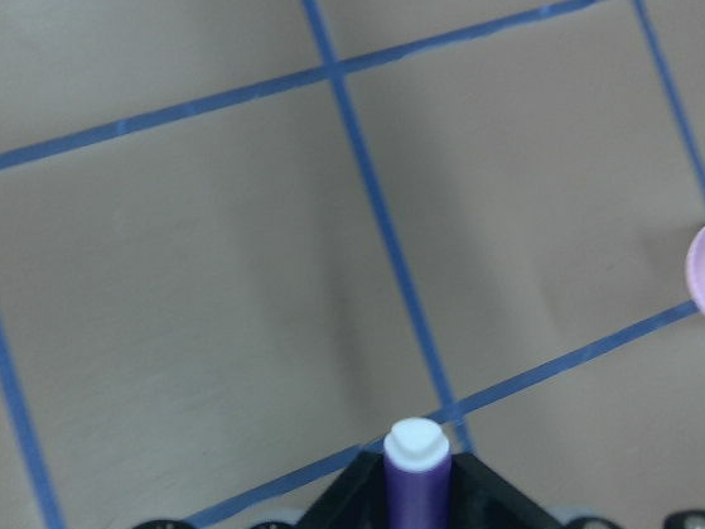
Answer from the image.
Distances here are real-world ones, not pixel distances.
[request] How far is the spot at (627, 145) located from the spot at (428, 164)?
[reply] Estimated: 155 mm.
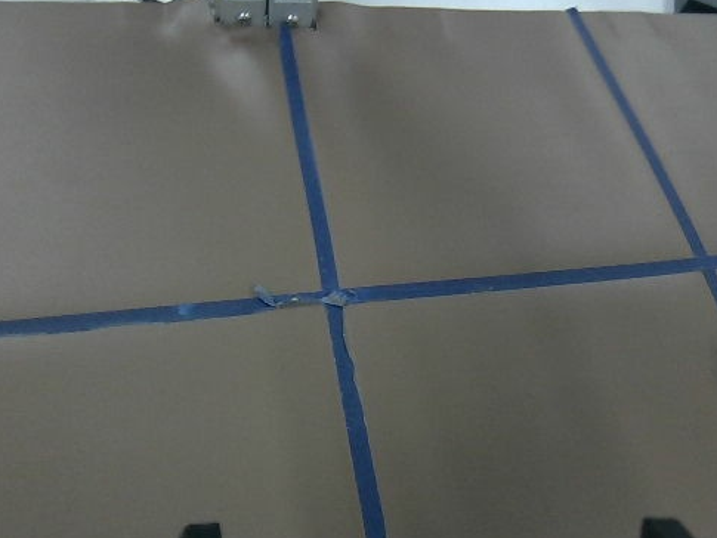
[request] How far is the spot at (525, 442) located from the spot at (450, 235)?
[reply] Estimated: 129 mm.
